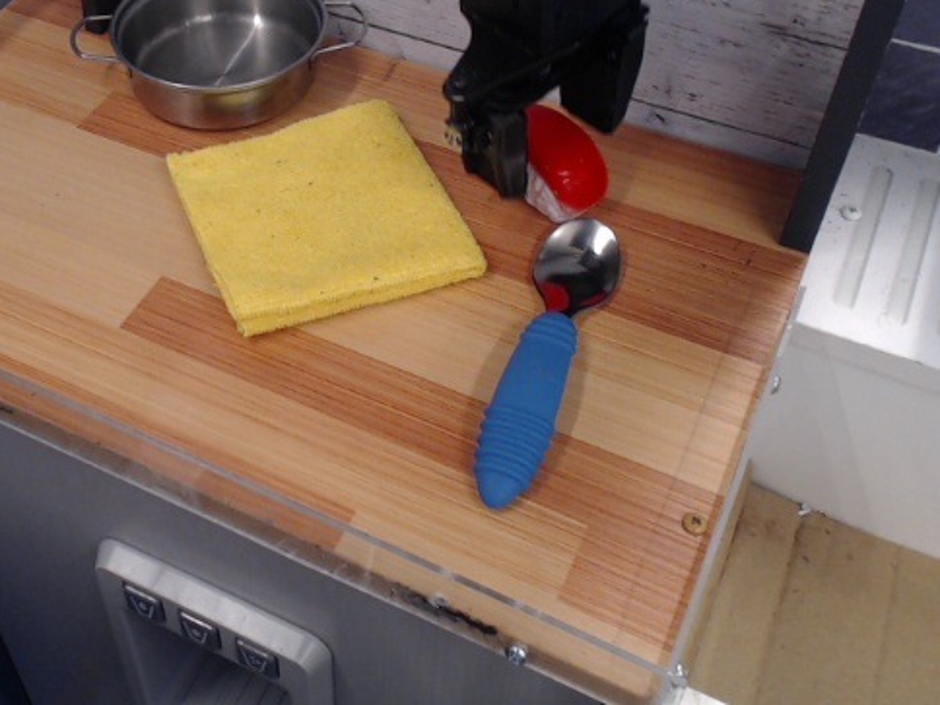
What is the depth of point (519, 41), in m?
0.437
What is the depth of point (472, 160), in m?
0.476
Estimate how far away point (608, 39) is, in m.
0.460
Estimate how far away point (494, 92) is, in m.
0.436
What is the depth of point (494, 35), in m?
0.440
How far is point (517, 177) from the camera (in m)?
0.462
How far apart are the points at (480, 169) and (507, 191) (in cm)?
1.8
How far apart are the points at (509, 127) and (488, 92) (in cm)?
1.5
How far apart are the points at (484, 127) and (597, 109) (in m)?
0.076
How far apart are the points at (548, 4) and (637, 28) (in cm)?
6.2
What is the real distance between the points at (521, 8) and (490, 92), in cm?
3.2
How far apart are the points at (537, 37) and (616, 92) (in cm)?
6.3
